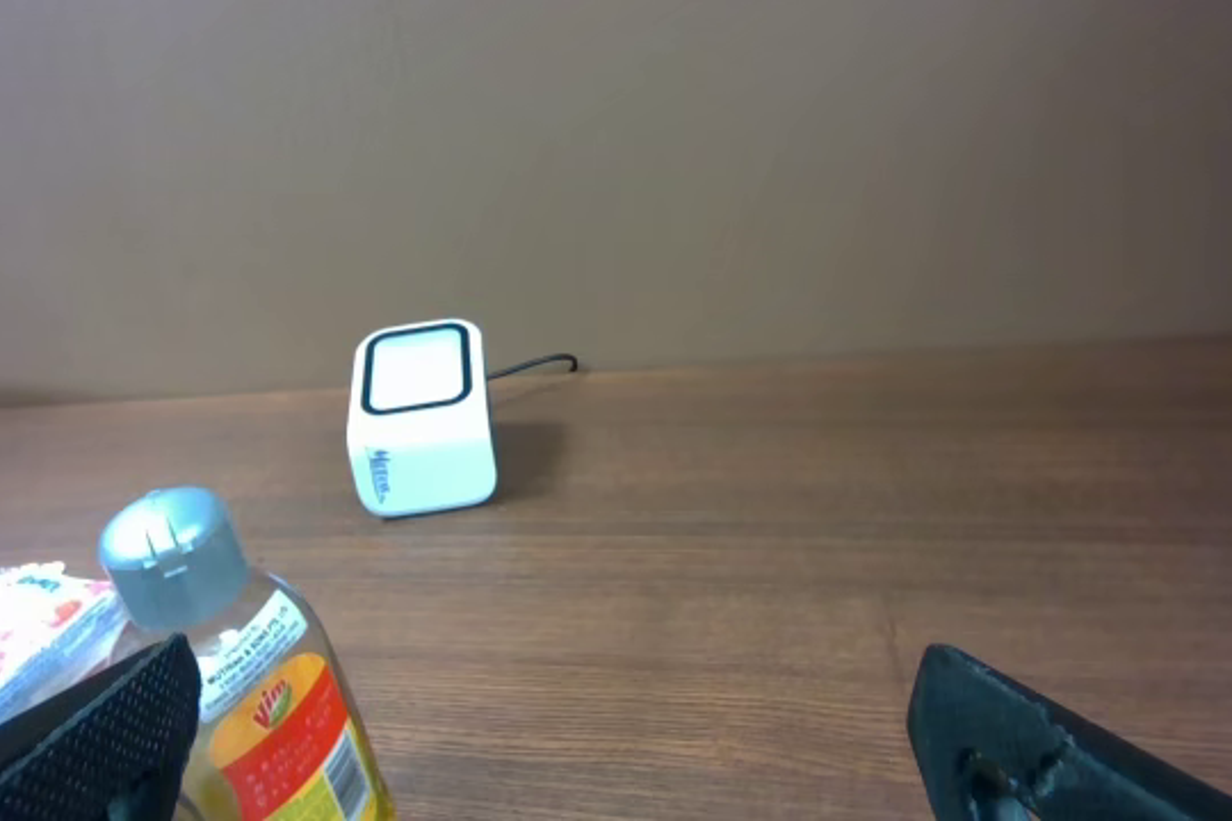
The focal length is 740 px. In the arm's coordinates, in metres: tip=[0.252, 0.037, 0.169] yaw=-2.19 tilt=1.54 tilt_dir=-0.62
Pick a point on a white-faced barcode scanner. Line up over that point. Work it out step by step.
White-faced barcode scanner: pixel (420, 448)
Spot straight below the gripper: below the image
Error right in the image ≈ -0.102 m
Error up in the image ≈ 0.325 m
Image right, in the arm's axes = (cos(yaw), sin(yaw)) = (cos(-2.19), sin(-2.19)) = (-0.580, -0.814)
Image up, in the arm's axes = (-sin(yaw), cos(yaw)) = (0.814, -0.580)
Move = error right × image right + error up × image up = -0.102 × (-0.580, -0.814) + 0.325 × (0.814, -0.580) = (0.324, -0.105) m
Target = tip + move = (0.252, 0.037) + (0.324, -0.105) = (0.576, -0.068) m
Length of the move = √(0.324² + (-0.105)²) = 0.341 m
Lined up already (within 0.02 m)? 0.341 ≥ 0.02, so no
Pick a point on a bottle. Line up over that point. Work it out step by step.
Bottle: pixel (279, 751)
Spot straight below the gripper: below the image
Error right in the image ≈ -0.086 m
Error up in the image ≈ 0.068 m
Image right, in the arm's axes = (cos(yaw), sin(yaw)) = (cos(-2.19), sin(-2.19)) = (-0.580, -0.814)
Image up, in the arm's axes = (-sin(yaw), cos(yaw)) = (0.814, -0.580)
Move = error right × image right + error up × image up = -0.086 × (-0.580, -0.814) + 0.068 × (0.814, -0.580) = (0.105, 0.031) m
Target = tip + move = (0.252, 0.037) + (0.105, 0.031) = (0.357, 0.068) m
Length of the move = √(0.105² + 0.031²) = 0.109 m
Lined up already (within 0.02 m)? 0.109 ≥ 0.02, so no
